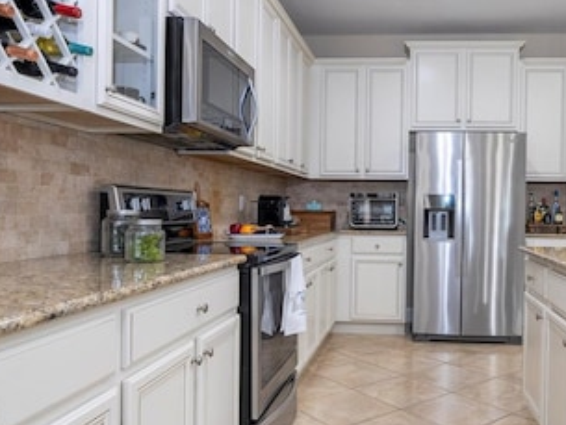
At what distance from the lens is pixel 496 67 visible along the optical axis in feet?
13.2

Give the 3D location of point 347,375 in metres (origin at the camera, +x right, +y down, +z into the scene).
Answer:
(0.44, 1.04, 3.11)

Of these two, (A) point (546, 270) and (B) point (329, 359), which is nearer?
(A) point (546, 270)

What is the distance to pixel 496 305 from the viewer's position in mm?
3696

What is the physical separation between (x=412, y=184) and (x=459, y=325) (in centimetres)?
121

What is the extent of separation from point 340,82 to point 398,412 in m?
2.97

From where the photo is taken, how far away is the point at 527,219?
166 inches

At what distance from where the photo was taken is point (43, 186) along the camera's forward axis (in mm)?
1831

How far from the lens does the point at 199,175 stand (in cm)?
301

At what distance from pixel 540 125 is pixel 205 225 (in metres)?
3.05

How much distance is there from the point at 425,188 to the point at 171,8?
8.33 feet

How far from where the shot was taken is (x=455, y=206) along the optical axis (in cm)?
379

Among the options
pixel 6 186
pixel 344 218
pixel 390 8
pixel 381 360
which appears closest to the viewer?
pixel 6 186

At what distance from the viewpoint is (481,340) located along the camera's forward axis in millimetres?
3817

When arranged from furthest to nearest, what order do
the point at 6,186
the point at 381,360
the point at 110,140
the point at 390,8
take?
the point at 390,8, the point at 381,360, the point at 110,140, the point at 6,186

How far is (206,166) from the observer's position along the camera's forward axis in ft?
10.2

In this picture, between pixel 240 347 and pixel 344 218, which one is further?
pixel 344 218

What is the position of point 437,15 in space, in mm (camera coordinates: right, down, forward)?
(1343, -1695, 4038)

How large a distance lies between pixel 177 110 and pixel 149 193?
46 centimetres

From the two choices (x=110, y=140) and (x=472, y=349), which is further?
(x=472, y=349)

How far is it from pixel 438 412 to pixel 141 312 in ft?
6.01

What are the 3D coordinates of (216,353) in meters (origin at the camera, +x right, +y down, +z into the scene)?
(-0.20, 0.48, 1.73)

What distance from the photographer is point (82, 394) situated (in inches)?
43.2
